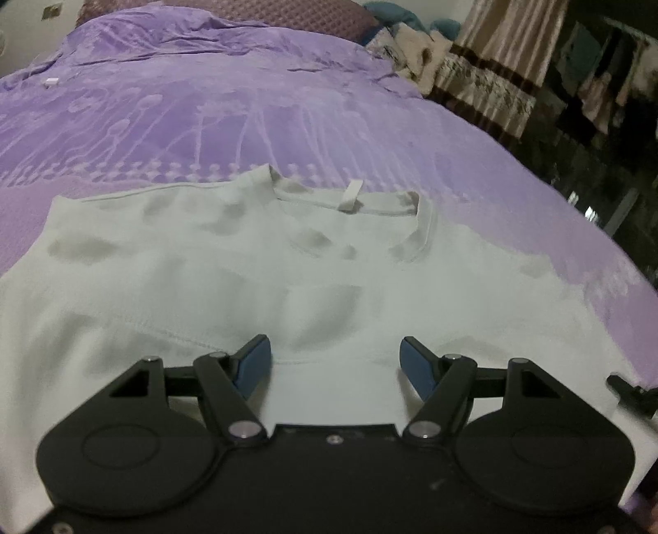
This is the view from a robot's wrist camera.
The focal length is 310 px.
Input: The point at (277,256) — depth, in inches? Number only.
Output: 8.0
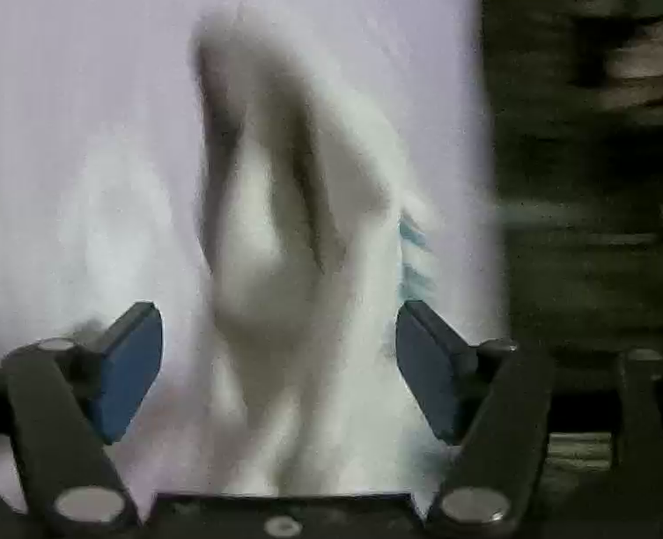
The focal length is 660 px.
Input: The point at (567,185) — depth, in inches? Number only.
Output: 110.8
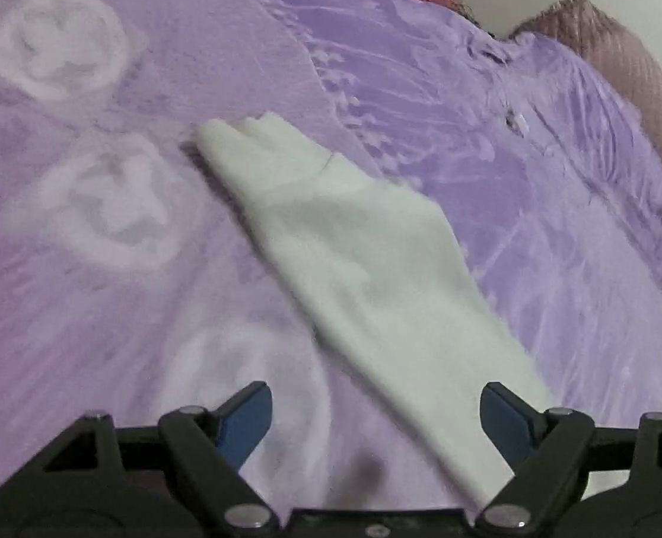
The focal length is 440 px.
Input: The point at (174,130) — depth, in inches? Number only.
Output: 9.0
